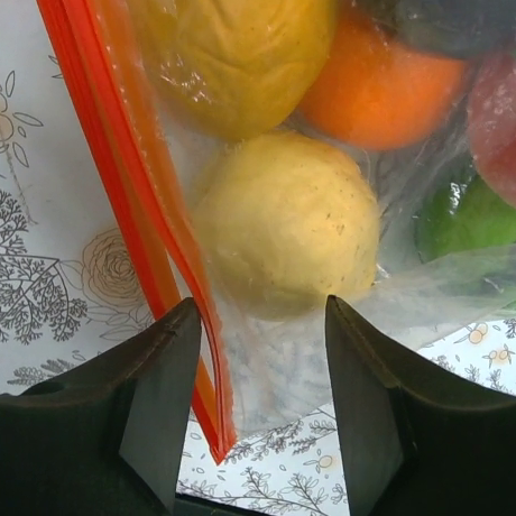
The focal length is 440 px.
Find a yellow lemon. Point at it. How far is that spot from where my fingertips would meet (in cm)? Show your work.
Where the fingertips would meet: at (262, 308), depth ≈ 14.9 cm
Yellow lemon: at (286, 223), depth ≈ 14.5 cm
Ahead = object depth - fingertip depth = 14.5 - 14.9 = -0.4 cm
Right of the fingertips ≈ 0.8 cm
Down from the fingertips ≈ -2.8 cm
Distance = √(ahead² + right² + down²) = √((-0.4)² + 0.8² + (-2.8)²) = 2.9 cm
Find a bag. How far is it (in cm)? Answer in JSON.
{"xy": [264, 92], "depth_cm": 12.7}
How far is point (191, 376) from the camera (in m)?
0.134
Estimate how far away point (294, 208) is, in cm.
14.5
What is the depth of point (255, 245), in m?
0.149
